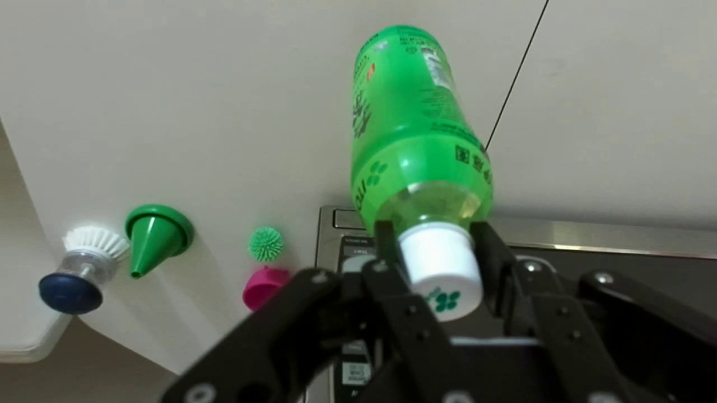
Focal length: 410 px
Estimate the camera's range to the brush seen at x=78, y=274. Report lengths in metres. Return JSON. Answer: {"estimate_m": 0.409}
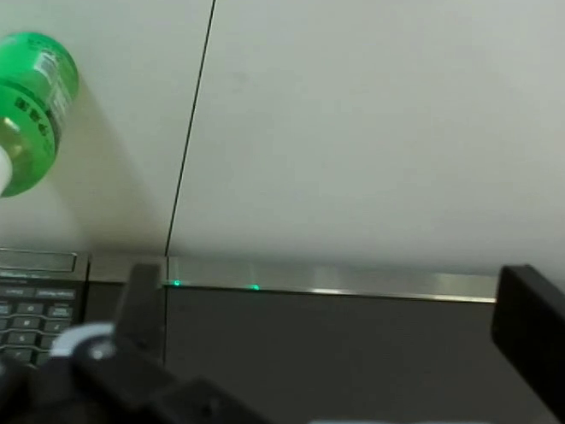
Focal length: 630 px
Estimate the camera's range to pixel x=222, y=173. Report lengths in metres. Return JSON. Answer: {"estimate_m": 0.519}
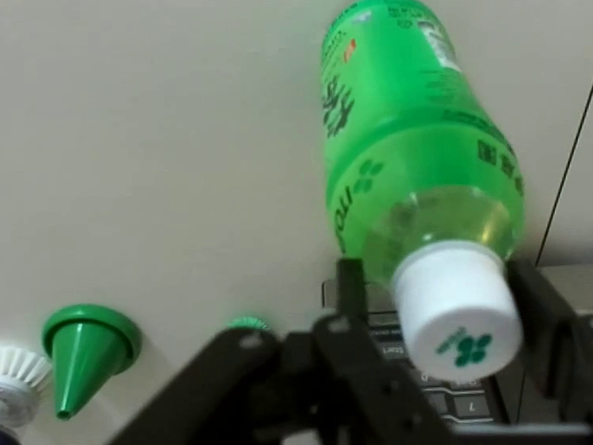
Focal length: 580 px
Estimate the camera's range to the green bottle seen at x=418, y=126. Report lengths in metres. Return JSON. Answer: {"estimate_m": 0.176}
